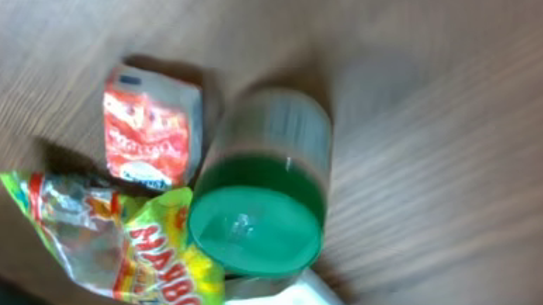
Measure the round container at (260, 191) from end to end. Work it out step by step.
True span ≈ 9.9 cm
Edge pixels: (251, 274), (270, 88)
Apparent span = √((270 - 251)² + (274 - 88)²) = 187 px
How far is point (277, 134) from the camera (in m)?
0.22
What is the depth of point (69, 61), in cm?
27.5
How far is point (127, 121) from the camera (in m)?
0.26
